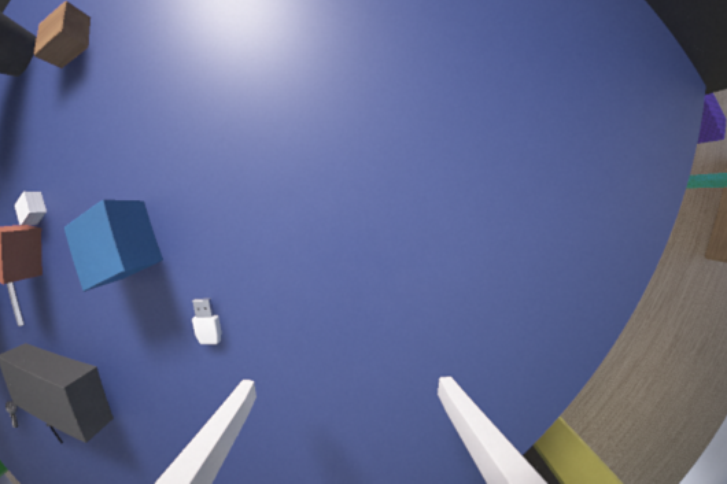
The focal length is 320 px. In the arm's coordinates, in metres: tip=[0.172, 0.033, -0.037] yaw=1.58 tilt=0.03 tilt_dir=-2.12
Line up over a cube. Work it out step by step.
Cube: pixel (30, 207)
Going straight down, the gripper lands at: (348, 349)
Error right in the image ≈ -0.264 m
Error up in the image ≈ 0.100 m
Image right, in the arm's axes = (cos(yaw), sin(yaw)) = (cos(1.58), sin(1.58)) = (-0.009, 1.000)
Image up, in the arm's axes = (-sin(yaw), cos(yaw)) = (-1.000, -0.009)
Move = error right × image right + error up × image up = -0.264 × (-0.009, 1.000) + 0.100 × (-1.000, -0.009) = (-0.098, -0.265) m
New position = tip + move = (0.172, 0.033) + (-0.098, -0.265) = (0.074, -0.232) m
Distance to move = √((-0.098)² + (-0.265)²) = 0.283 m
Lined up to begin with (within 0.02 m)? 0.283 ≥ 0.02, so no
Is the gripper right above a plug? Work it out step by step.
Plug: pixel (206, 322)
Going straight down, the gripper lands at: (348, 349)
Error right in the image ≈ -0.090 m
Error up in the image ≈ 0.018 m
Image right, in the arm's axes = (cos(yaw), sin(yaw)) = (cos(1.58), sin(1.58)) = (-0.009, 1.000)
Image up, in the arm's axes = (-sin(yaw), cos(yaw)) = (-1.000, -0.009)
Move = error right × image right + error up × image up = -0.090 × (-0.009, 1.000) + 0.018 × (-1.000, -0.009) = (-0.017, -0.090) m
New position = tip + move = (0.172, 0.033) + (-0.017, -0.090) = (0.155, -0.057) m
Distance to move = √((-0.017)² + (-0.090)²) = 0.092 m
Lined up (within 0.02 m)? 0.092 ≥ 0.02, so no
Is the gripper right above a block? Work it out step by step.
Block: pixel (111, 242)
Going straight down, the gripper lands at: (348, 349)
Error right in the image ≈ -0.131 m
Error up in the image ≈ 0.073 m
Image right, in the arm's axes = (cos(yaw), sin(yaw)) = (cos(1.58), sin(1.58)) = (-0.009, 1.000)
Image up, in the arm's axes = (-sin(yaw), cos(yaw)) = (-1.000, -0.009)
Move = error right × image right + error up × image up = -0.131 × (-0.009, 1.000) + 0.073 × (-1.000, -0.009) = (-0.072, -0.132) m
New position = tip + move = (0.172, 0.033) + (-0.072, -0.132) = (0.100, -0.099) m
Distance to move = √((-0.072)² + (-0.132)²) = 0.150 m
Lined up (within 0.02 m)? 0.150 ≥ 0.02, so no
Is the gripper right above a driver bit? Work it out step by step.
Driver bit: pixel (15, 303)
Going straight down, the gripper lands at: (348, 349)
Error right in the image ≈ -0.340 m
Error up in the image ≈ 0.007 m
Image right, in the arm's axes = (cos(yaw), sin(yaw)) = (cos(1.58), sin(1.58)) = (-0.009, 1.000)
Image up, in the arm's axes = (-sin(yaw), cos(yaw)) = (-1.000, -0.009)
Move = error right × image right + error up × image up = -0.340 × (-0.009, 1.000) + 0.007 × (-1.000, -0.009) = (-0.004, -0.340) m
New position = tip + move = (0.172, 0.033) + (-0.004, -0.340) = (0.168, -0.307) m
Distance to move = √((-0.004)² + (-0.340)²) = 0.340 m
Lined up (within 0.02 m)? 0.340 ≥ 0.02, so no
